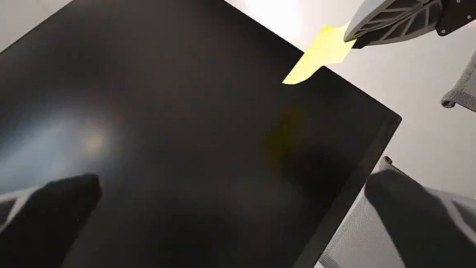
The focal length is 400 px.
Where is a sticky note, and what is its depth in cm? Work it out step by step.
Position in the image: (327, 47)
Edges: (305, 79), (346, 25)
Apparent size = √((346 − 305)² + (79 − 25)²) = 68 px
True size ≈ 5.1 cm
Depth = focal length × true size ÷ apparent size = 400 × 5.1 ÷ 68 = 30.0 cm
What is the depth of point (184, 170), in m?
0.351
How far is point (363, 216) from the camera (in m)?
1.296
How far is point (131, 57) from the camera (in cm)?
40.9
